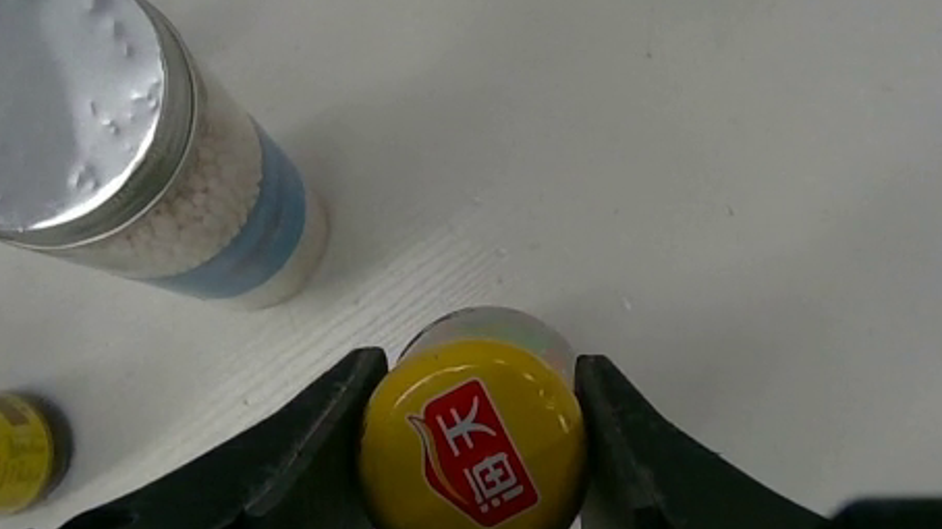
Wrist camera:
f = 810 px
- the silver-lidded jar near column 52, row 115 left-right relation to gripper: left
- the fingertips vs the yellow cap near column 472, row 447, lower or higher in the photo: higher
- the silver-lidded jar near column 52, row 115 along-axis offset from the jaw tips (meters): 0.040
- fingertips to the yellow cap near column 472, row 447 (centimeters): 4.3
